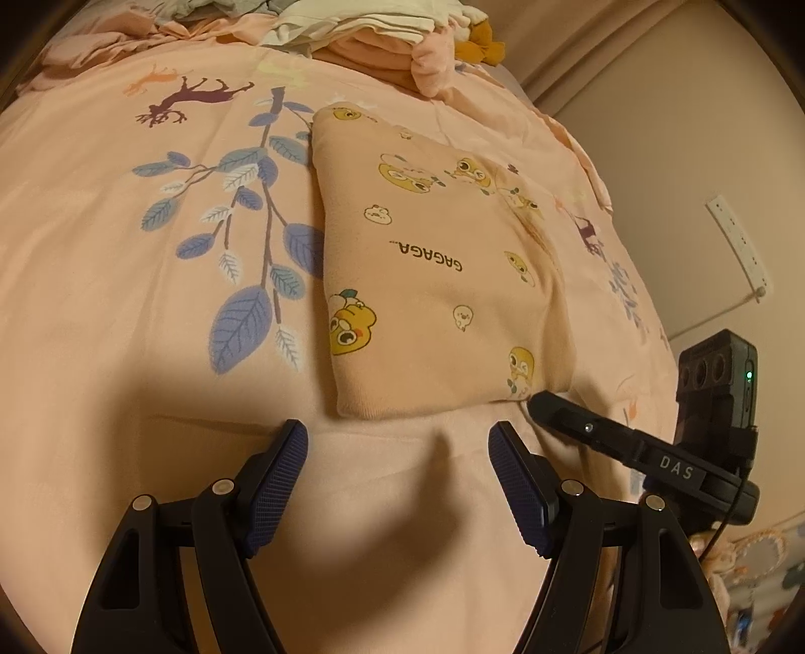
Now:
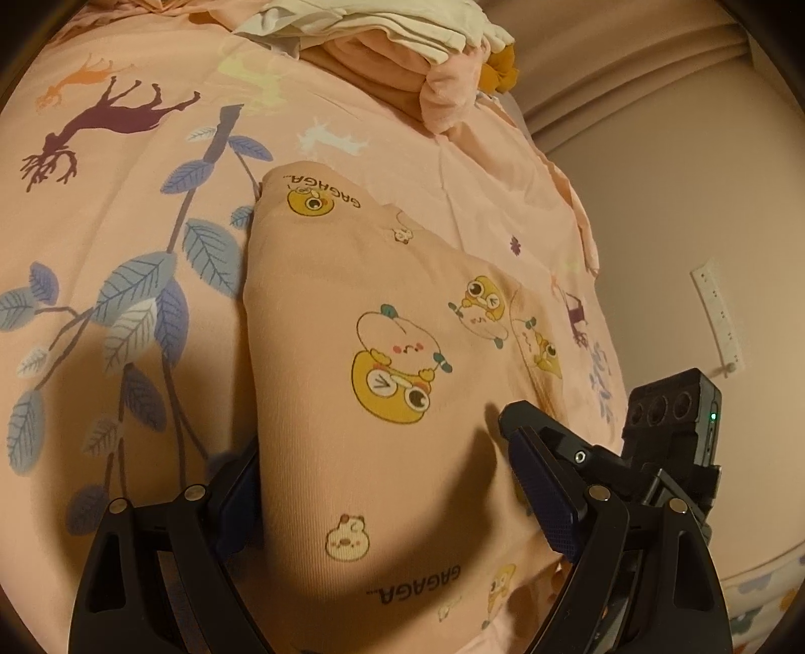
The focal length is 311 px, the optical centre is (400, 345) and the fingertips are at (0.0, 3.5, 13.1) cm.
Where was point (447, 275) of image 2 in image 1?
[439, 157]
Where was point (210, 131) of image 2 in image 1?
[268, 100]
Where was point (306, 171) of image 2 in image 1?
[341, 105]
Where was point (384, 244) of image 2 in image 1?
[392, 136]
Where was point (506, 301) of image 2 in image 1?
[490, 175]
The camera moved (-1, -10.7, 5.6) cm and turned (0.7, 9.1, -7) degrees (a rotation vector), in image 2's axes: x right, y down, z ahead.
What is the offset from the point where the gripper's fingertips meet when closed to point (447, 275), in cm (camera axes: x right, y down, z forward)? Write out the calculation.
In image 1: (439, 157)
Lens distortion: too large to triangulate
Depth ≈ 16.1 cm
Right of the camera = (x − centre x) × depth / focal length = (447 − 400) × 16.1 / 311 = 2.4 cm
Down from the camera = (y − centre y) × depth / focal length = (275 − 345) × 16.1 / 311 = -3.6 cm
Offset = (right, down, depth) − fingertips = (2.4, -3.6, 16.1) − (0.0, 3.5, 13.1) = (2.4, -7.1, 3.0) cm
Between the fingers? no
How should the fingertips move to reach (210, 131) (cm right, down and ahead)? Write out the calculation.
In image 1: (268, 100)
Lens distortion: too large to triangulate
Depth ≈ 12.2 cm
Right of the camera ≈ -11.1 cm
Down from the camera ≈ -12.4 cm
Offset = (right, down, depth) − fingertips = (-11.1, -12.4, 12.2) − (0.0, 3.5, 13.1) = (-11.1, -15.9, -0.9) cm
Between the fingers? no
